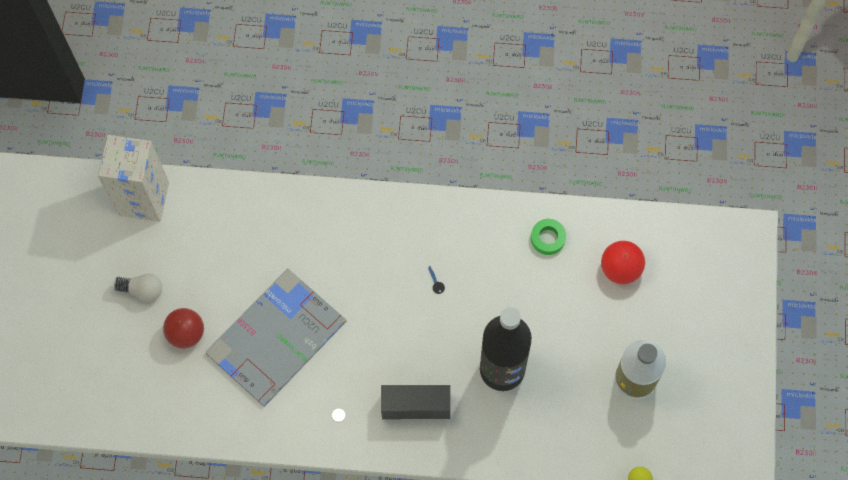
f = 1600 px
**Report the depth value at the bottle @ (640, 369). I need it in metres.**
2.52

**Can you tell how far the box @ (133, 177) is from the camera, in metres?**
2.58

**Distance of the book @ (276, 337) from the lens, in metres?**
2.67

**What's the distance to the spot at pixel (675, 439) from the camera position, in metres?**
2.62

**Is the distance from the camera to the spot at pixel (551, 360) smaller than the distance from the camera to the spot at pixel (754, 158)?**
yep

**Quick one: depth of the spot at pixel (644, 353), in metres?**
2.50

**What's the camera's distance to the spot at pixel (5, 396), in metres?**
2.65

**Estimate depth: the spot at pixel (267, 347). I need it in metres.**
2.66

